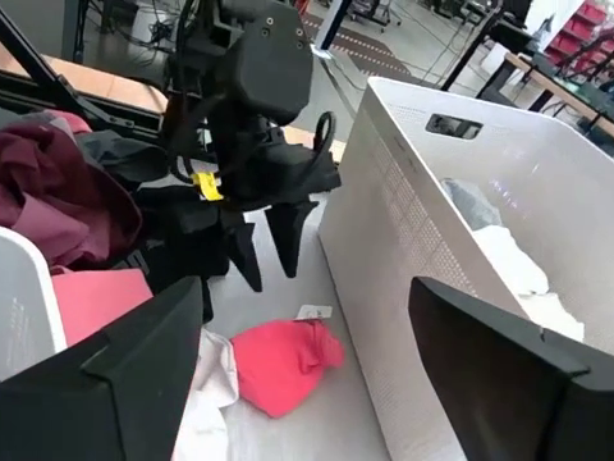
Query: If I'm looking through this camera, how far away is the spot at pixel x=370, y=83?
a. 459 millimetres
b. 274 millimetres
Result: a. 459 millimetres
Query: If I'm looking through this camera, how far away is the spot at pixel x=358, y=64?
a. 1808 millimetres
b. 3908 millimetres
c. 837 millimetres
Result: b. 3908 millimetres
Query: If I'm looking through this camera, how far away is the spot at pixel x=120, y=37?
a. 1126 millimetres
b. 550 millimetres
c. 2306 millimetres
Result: c. 2306 millimetres
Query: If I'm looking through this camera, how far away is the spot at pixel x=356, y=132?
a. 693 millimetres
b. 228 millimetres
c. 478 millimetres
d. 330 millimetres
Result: c. 478 millimetres
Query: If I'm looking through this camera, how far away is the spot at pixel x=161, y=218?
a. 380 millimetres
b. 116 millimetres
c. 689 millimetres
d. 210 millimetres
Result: a. 380 millimetres
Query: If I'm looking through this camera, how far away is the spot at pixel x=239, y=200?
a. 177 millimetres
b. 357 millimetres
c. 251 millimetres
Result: b. 357 millimetres
